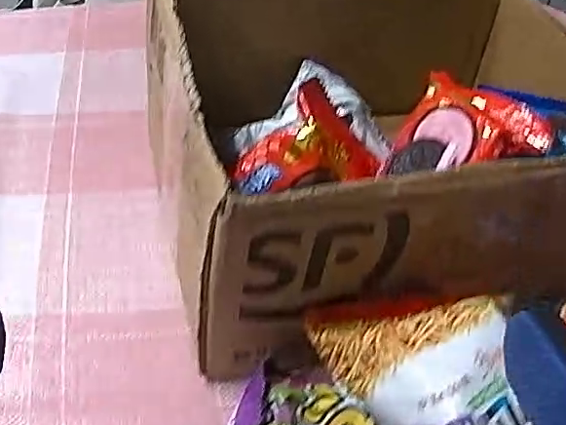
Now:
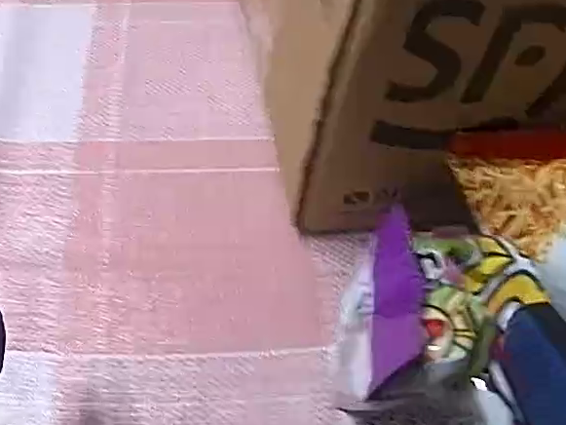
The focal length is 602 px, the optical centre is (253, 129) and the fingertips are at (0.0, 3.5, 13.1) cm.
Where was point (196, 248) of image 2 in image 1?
[129, 393]
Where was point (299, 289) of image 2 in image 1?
[206, 421]
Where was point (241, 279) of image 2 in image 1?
[163, 415]
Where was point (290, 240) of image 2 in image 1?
[199, 385]
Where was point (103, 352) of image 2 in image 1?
out of view
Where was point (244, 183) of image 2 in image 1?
[163, 344]
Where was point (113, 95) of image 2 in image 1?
[62, 274]
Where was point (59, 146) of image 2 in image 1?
[23, 318]
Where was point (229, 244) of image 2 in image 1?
[153, 389]
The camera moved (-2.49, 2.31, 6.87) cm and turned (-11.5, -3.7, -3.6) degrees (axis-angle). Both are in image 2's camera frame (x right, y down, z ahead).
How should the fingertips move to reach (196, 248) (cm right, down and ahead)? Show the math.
In image 1: (129, 393)
Lens distortion: too large to triangulate
Depth ≈ 19.5 cm
Right of the camera = (x - centre x) × depth / focal length = (196 - 253) × 19.5 / 602 = -1.8 cm
Down from the camera = (y - centre y) × depth / focal length = (248 - 129) × 19.5 / 602 = 3.9 cm
Offset = (right, down, depth) - fingertips = (-1.8, 3.9, 19.5) - (0.0, 3.5, 13.1) = (-1.8, 0.4, 6.4) cm
Between the fingers? no
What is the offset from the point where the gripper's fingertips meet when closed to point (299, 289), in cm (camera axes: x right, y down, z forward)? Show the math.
In image 1: (206, 421)
Lens distortion: too large to triangulate
Depth ≈ 19.0 cm
Right of the camera ≈ 1.5 cm
Down from the camera ≈ 5.2 cm
Offset = (right, down, depth) - fingertips = (1.5, 5.2, 19.0) - (0.0, 3.5, 13.1) = (1.5, 1.7, 5.9) cm
Between the fingers? no
